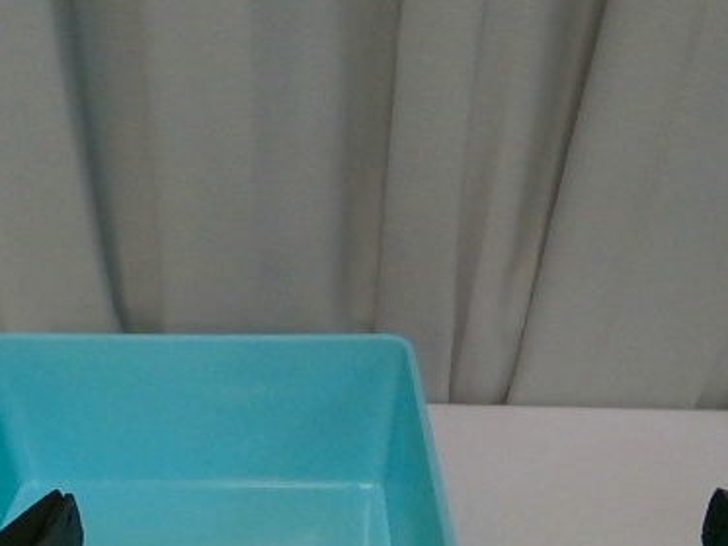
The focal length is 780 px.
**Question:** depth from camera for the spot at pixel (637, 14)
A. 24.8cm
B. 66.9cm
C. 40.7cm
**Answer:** C

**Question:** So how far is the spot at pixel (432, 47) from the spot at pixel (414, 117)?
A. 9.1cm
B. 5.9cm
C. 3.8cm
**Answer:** C

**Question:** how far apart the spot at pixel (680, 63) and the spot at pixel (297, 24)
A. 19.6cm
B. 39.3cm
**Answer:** A

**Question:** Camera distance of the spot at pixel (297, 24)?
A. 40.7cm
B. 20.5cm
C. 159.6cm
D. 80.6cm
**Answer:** A

